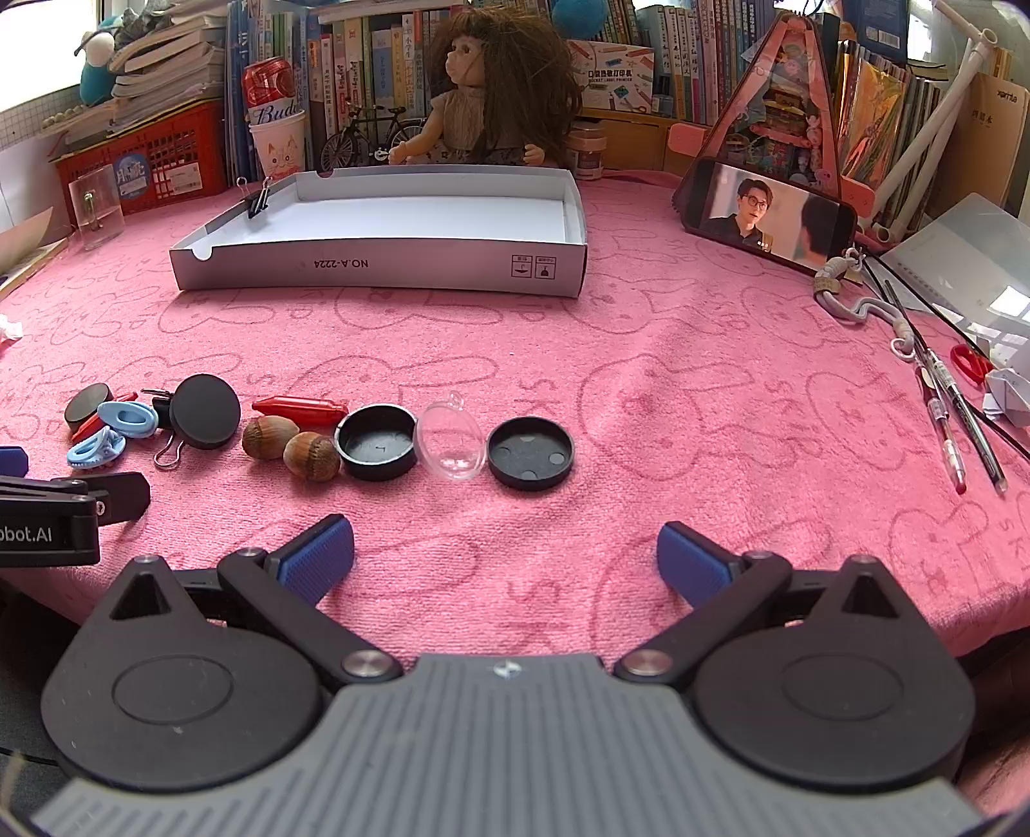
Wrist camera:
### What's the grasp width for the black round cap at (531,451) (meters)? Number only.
0.034

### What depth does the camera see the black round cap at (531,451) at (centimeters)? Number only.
18.7

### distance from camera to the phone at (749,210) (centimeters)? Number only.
38.0

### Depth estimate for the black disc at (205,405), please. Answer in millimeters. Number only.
179

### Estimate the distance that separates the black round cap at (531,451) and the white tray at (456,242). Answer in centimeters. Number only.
14.7

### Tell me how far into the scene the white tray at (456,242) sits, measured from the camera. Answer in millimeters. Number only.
270

